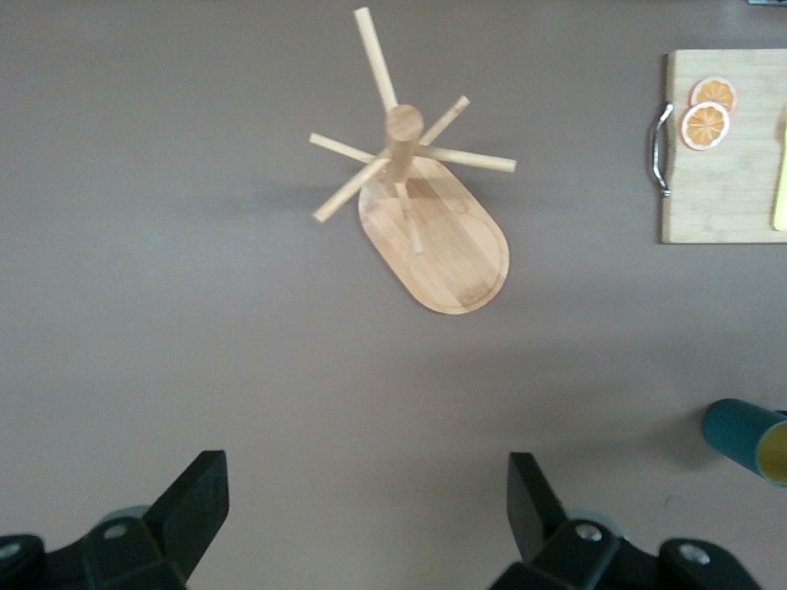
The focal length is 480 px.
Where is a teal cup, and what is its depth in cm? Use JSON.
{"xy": [744, 430], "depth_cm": 57.0}
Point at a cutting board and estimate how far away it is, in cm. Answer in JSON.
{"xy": [719, 203], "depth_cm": 60.0}
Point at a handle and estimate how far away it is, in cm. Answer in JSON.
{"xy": [668, 107], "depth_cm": 59.3}
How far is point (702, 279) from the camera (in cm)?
62.5
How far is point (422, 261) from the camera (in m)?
0.598
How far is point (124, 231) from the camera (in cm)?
59.0
